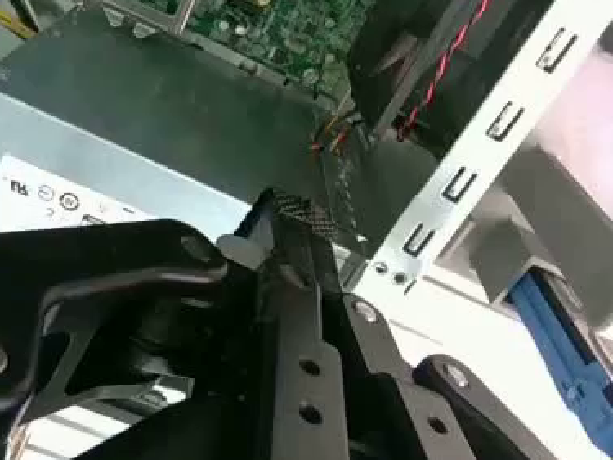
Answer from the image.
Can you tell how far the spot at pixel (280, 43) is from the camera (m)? It's about 0.330 metres away.
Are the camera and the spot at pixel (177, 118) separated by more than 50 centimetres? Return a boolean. false
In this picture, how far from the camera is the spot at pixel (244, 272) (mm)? The camera is 126 millimetres from the spot at pixel (244, 272).
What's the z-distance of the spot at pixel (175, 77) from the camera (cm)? Roughly 28.2 centimetres from the viewpoint.
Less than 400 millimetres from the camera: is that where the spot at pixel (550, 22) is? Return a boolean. true
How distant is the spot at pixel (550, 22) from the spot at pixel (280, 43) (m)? Roughly 0.175 metres in a straight line.
